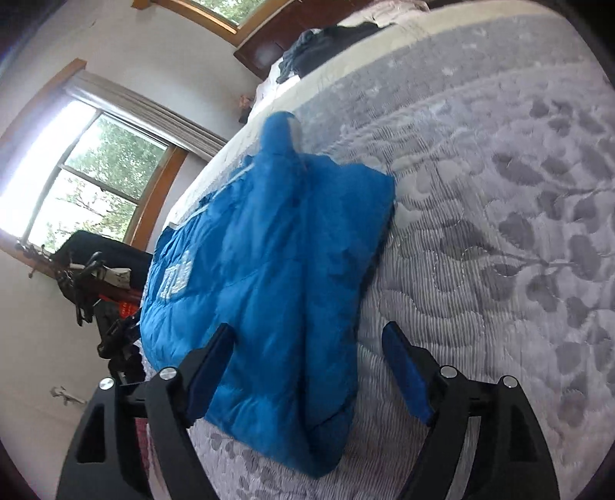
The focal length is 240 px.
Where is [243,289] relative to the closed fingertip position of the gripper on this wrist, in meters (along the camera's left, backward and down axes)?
(0.038, -0.005, -0.021)

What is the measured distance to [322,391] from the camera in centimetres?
11.0

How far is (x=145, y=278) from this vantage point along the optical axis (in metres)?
1.268

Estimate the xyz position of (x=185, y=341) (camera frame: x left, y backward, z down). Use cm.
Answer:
(9.8, -16.3, 6.3)

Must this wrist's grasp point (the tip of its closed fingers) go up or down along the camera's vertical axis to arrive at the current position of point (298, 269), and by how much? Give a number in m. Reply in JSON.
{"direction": "up", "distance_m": 0.033}

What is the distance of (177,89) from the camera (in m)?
1.735

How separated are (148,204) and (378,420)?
2100mm

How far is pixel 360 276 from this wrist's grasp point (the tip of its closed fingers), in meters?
0.041

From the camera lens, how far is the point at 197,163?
1.940m

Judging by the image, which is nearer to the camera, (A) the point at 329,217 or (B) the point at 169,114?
(A) the point at 329,217

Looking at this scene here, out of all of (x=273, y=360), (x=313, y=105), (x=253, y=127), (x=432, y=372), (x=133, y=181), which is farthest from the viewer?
(x=133, y=181)

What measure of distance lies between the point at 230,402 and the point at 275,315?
0.071m

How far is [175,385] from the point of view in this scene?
6.8 cm

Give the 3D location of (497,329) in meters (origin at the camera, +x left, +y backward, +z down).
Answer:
(-0.091, -0.082, 0.032)

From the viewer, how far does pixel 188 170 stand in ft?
6.145

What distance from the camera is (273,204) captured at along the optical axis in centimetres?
13.4

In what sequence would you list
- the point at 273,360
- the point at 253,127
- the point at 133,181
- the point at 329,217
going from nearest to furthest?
the point at 273,360 → the point at 329,217 → the point at 253,127 → the point at 133,181

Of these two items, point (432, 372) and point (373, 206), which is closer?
point (432, 372)

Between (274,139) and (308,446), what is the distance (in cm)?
19.8

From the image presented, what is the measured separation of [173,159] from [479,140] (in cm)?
232.5

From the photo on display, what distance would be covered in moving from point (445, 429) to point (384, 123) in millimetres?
217

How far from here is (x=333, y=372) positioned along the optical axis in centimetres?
11.3

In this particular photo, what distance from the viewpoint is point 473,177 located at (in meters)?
0.110

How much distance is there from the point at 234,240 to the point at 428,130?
164 mm

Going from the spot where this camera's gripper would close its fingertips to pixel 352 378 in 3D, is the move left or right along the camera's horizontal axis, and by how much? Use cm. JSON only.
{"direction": "right", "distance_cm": 2.5}

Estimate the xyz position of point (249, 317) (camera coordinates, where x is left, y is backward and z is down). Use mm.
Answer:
(32, -125, 30)
